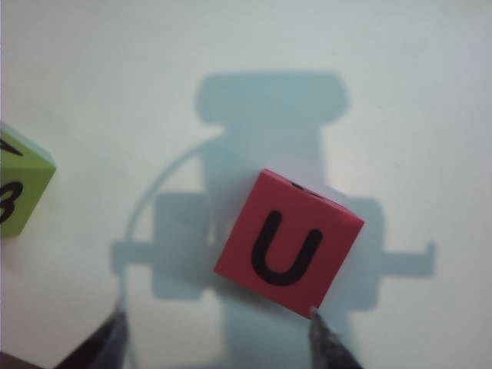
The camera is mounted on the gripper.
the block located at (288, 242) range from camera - 157 millimetres
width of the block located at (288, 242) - 51 millimetres
